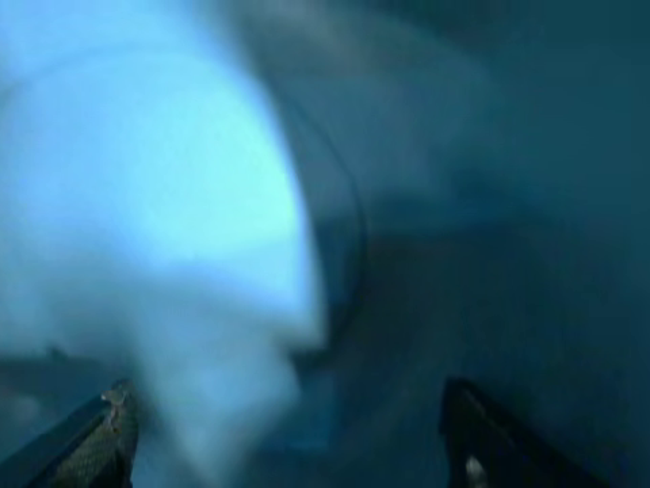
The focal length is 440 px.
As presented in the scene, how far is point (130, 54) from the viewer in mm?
83

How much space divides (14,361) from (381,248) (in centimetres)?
9.4

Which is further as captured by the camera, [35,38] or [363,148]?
[363,148]

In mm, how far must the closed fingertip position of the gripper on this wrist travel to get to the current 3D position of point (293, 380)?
21

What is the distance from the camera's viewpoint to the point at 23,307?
9.5 centimetres

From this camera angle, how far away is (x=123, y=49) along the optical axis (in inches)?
3.24

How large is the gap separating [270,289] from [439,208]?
0.045 metres

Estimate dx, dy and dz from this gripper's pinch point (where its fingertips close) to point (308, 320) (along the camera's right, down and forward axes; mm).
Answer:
(5, -15, 19)

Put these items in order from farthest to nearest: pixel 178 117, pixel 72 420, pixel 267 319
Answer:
1. pixel 267 319
2. pixel 178 117
3. pixel 72 420

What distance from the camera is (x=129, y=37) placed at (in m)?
0.082

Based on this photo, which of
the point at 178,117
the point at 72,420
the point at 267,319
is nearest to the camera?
the point at 72,420

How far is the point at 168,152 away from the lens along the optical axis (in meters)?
0.091

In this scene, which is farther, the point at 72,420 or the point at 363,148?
the point at 363,148

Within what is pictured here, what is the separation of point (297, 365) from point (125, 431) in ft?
0.149

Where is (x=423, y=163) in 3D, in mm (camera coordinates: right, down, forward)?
(22, -19, 104)

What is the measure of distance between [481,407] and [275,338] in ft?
0.168

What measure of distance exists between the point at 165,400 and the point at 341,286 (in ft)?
0.176

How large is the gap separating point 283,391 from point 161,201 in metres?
0.058

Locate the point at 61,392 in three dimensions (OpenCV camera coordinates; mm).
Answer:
(-66, 37, 104)

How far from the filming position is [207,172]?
95 mm

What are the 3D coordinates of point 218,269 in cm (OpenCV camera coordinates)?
(-2.6, 0.6, 10.3)

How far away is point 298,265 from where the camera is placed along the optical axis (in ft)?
0.355

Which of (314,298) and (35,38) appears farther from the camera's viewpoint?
(314,298)

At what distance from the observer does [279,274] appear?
0.352 feet

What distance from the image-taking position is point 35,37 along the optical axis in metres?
0.078

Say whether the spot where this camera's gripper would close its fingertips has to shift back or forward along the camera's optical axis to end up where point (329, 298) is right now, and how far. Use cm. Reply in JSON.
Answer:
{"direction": "forward", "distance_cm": 1.9}

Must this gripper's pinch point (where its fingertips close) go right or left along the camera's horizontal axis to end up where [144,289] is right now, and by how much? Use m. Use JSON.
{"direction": "left", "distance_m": 0.033}
